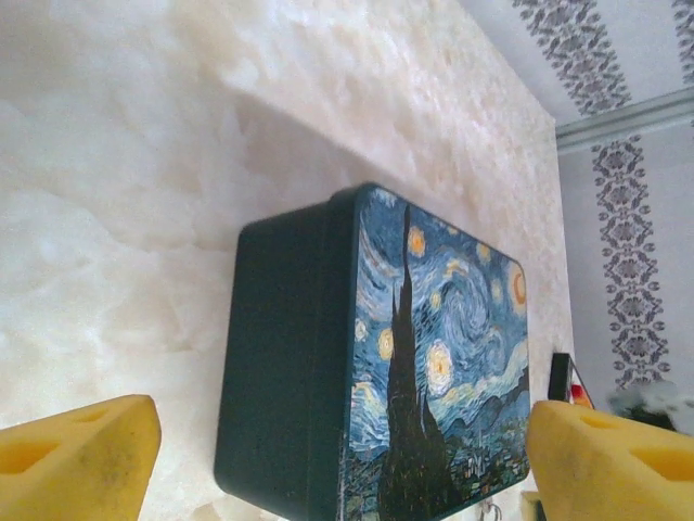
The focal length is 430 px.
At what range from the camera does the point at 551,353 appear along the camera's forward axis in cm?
54.2

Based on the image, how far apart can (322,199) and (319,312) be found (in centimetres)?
11.2

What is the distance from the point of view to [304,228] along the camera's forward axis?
169 mm

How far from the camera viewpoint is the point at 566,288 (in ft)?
2.07

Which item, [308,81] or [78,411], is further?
[308,81]

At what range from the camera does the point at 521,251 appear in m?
0.50

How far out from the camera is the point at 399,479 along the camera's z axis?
0.509 feet

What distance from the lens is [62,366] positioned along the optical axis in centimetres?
14.4

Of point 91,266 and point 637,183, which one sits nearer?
point 91,266

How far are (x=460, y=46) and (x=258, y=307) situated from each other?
1.259ft

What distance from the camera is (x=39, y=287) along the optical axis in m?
0.14

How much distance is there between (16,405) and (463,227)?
34.3 cm

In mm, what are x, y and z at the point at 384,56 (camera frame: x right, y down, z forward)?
(34, -157, 321)

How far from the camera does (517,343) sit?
25.4 centimetres

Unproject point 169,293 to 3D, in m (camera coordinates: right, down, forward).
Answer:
(-0.070, 0.012, 0.175)

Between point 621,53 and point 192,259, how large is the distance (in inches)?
24.79

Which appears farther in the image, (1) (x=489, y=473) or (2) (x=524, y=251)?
(2) (x=524, y=251)
